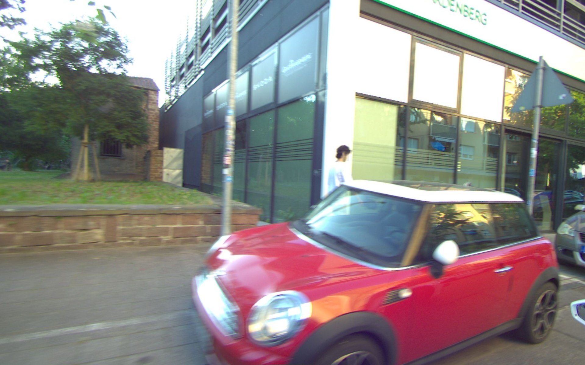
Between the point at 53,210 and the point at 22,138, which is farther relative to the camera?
the point at 22,138

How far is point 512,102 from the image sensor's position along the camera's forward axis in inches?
199

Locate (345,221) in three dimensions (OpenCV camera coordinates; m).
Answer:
(0.54, 0.38, 3.22)

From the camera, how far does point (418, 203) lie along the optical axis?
2.28 meters

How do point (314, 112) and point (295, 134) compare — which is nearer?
point (314, 112)

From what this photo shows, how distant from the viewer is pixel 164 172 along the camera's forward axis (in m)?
16.7

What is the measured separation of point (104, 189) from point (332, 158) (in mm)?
6879

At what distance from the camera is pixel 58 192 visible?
7274 millimetres

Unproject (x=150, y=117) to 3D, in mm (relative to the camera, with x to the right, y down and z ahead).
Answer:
(-8613, -3882, 17916)

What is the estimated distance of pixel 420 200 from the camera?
91.9 inches

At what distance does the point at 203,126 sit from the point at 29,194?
7.05 m

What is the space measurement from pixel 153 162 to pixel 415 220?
16330 millimetres

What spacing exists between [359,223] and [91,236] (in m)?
3.98

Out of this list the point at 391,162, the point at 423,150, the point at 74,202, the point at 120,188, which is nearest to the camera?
the point at 74,202

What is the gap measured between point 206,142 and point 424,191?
19227mm

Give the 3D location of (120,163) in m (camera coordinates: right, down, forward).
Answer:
(-10.29, -1.19, 17.71)

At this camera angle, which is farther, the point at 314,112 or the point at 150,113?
the point at 150,113

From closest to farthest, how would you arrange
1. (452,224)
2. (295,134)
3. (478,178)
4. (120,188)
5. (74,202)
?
(452,224)
(74,202)
(120,188)
(295,134)
(478,178)

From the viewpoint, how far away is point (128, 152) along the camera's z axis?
17.9 metres

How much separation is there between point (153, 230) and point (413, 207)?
4.24 m

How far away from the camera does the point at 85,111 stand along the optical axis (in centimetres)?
1262

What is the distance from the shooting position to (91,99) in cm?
1148

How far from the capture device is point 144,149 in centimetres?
1776
